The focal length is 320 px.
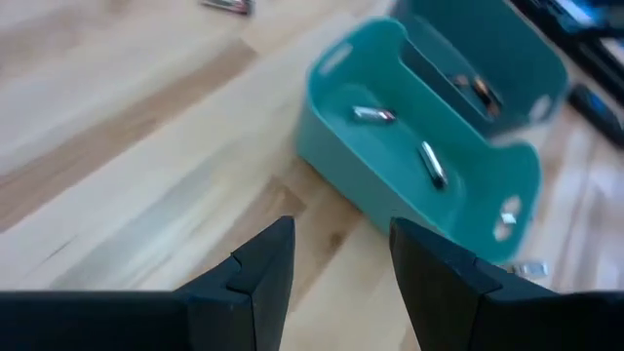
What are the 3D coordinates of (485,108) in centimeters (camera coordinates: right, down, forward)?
(22.6, -9.5, 41.6)

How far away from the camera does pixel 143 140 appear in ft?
0.827

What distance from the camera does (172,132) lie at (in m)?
0.263

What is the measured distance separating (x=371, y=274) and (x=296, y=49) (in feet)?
0.811

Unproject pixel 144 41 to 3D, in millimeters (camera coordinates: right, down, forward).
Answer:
(-154, -126, 284)

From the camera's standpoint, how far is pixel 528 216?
0.257 meters

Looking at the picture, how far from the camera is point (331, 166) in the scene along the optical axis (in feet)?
0.859

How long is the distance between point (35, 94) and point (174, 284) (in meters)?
0.178

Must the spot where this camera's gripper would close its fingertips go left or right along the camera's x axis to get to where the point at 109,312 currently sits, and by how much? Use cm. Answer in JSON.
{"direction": "left", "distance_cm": 3.3}

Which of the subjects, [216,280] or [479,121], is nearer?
[216,280]

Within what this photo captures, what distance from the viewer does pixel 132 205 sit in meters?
0.233

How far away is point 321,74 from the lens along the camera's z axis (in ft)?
0.857

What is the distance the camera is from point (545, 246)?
375mm

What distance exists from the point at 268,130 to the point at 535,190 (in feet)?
0.799

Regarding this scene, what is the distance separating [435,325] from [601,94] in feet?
2.336

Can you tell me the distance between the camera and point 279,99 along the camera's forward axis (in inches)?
12.35

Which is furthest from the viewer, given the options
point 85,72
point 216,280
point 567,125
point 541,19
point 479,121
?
point 541,19

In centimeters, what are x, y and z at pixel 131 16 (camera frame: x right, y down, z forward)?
(-16.9, -15.2, 28.8)

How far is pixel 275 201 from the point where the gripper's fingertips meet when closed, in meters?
0.170

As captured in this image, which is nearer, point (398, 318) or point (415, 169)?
point (398, 318)

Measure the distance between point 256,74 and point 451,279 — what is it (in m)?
0.292

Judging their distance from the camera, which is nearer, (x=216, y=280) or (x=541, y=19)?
(x=216, y=280)

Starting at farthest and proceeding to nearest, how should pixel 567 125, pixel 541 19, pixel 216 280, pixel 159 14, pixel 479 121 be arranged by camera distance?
pixel 541 19
pixel 567 125
pixel 479 121
pixel 159 14
pixel 216 280

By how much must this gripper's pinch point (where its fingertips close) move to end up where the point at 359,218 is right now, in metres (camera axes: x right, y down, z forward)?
(0.032, 0.017, 0.188)

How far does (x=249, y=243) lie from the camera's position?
0.083 m

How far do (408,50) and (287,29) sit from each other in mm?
134

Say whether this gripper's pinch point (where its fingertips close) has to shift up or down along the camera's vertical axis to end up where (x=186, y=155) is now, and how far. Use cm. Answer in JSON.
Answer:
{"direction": "up", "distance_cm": 4.0}
